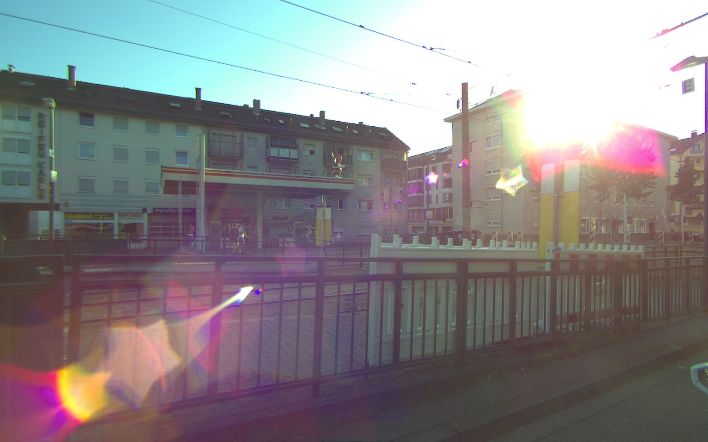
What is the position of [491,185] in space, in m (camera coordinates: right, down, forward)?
(14.68, -3.99, 39.62)

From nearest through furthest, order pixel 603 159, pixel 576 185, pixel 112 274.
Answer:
pixel 112 274
pixel 603 159
pixel 576 185

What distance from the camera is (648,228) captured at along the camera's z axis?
5188 cm

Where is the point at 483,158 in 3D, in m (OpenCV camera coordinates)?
(14.19, -6.94, 40.45)

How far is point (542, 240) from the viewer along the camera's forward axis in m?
4.93

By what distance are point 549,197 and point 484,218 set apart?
3735 cm

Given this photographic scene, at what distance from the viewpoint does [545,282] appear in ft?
13.6

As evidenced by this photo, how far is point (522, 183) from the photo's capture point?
3645 cm

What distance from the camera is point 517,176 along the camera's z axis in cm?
3668

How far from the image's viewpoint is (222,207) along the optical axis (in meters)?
36.5

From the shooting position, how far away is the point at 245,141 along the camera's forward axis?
37.6 m

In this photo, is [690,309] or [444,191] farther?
[444,191]

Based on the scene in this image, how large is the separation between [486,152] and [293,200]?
2190cm

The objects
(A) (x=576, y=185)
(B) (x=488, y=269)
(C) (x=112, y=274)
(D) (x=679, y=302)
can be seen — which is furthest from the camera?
(A) (x=576, y=185)

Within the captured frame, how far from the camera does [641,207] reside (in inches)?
1983

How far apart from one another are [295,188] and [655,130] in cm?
5277

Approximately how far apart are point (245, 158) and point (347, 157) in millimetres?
11353

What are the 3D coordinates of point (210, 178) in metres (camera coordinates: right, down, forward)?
(-9.32, -2.75, 23.16)

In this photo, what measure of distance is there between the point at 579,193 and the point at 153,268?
45.2 m

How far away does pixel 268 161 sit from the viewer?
37533mm

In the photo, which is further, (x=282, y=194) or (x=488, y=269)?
(x=282, y=194)

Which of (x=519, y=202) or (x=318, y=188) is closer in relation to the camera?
(x=318, y=188)

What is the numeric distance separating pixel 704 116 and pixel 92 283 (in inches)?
531
